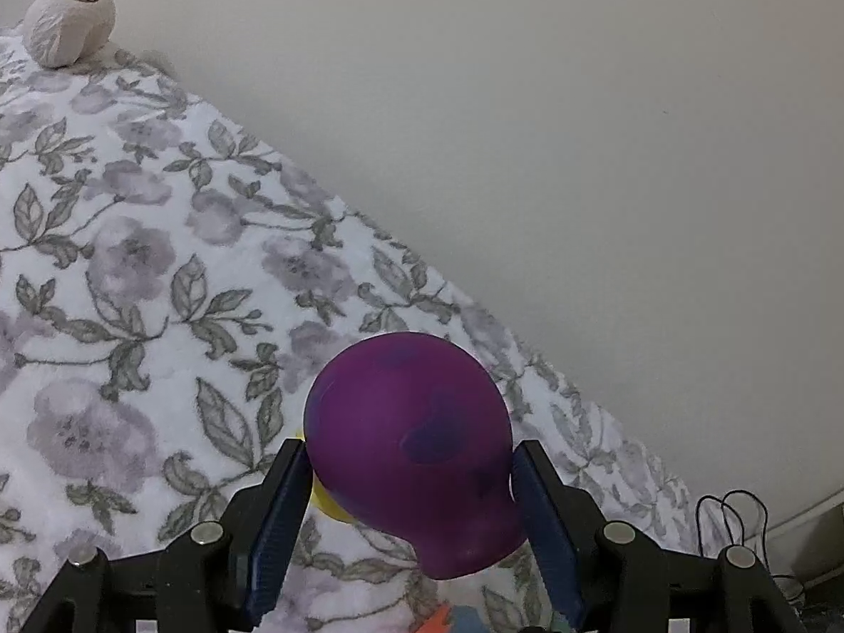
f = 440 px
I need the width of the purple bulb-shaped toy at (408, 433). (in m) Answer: ~0.05 m
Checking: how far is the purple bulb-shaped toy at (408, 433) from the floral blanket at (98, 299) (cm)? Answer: ~23 cm
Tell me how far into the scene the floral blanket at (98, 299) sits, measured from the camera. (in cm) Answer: ~22 cm
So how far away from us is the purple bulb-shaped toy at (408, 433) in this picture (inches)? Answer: ~4 in
